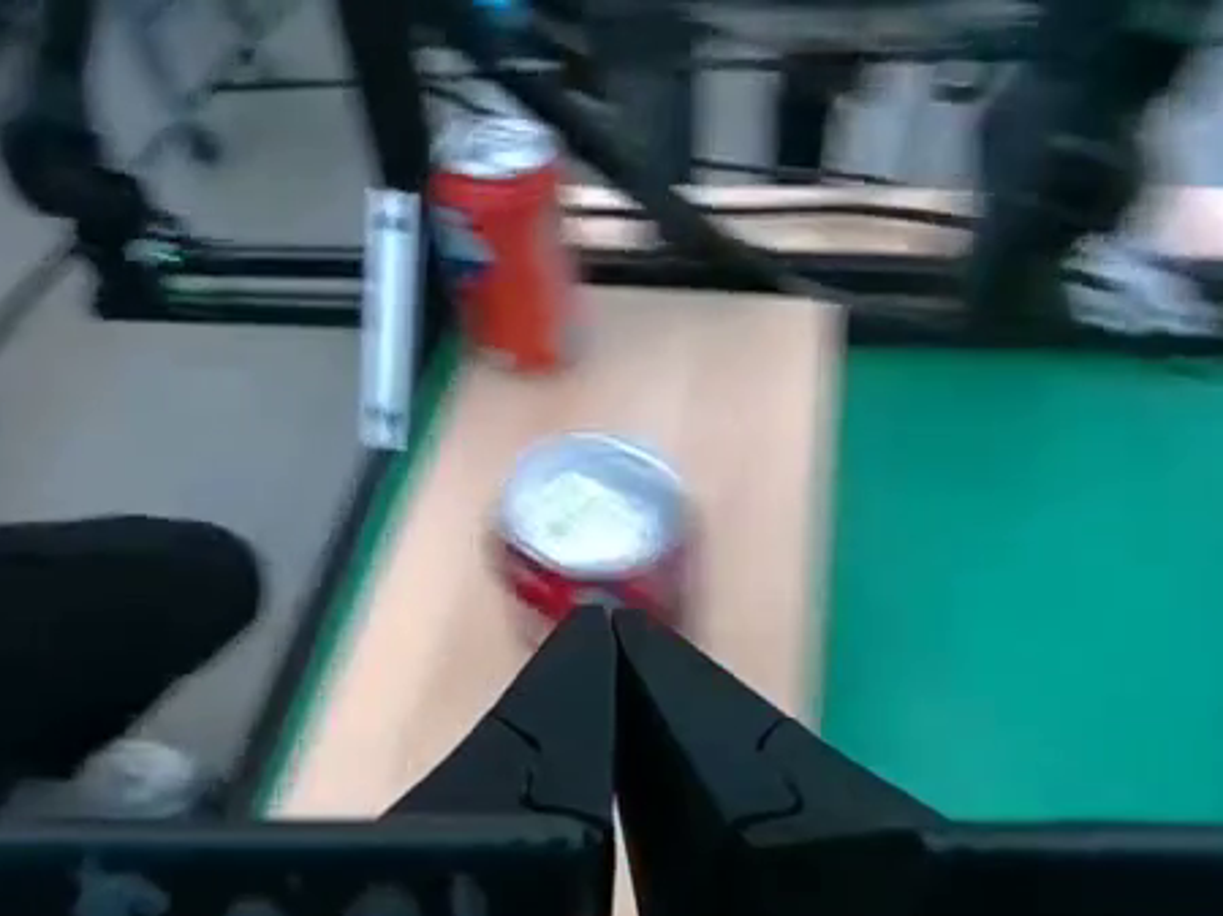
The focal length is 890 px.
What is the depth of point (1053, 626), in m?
0.40
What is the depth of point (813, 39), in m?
0.28
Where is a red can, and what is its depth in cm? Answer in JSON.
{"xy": [591, 504], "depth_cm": 27.5}
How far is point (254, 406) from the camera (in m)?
1.78
